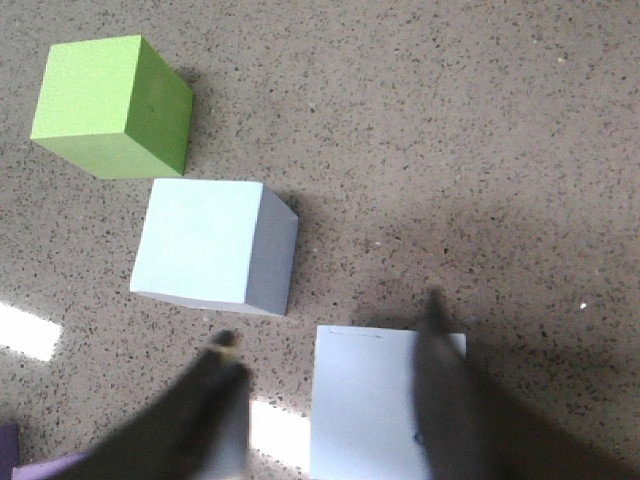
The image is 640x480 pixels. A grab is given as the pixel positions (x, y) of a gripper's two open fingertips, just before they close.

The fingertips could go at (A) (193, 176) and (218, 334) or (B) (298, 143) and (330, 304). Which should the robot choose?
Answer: A

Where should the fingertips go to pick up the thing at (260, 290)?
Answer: [[203, 336], [241, 172]]

